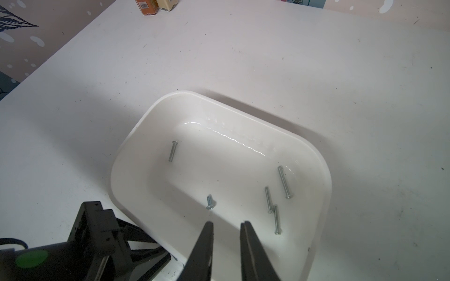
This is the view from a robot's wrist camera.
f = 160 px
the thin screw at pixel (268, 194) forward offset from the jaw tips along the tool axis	4 inches
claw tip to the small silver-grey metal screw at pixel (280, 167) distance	7 inches
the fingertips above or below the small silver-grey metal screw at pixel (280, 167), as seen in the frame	below
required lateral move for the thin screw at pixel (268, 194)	right
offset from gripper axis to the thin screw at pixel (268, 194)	2 inches right, then 3 inches down
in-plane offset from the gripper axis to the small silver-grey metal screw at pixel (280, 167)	3 inches right, then 2 inches down
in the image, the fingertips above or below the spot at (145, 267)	above
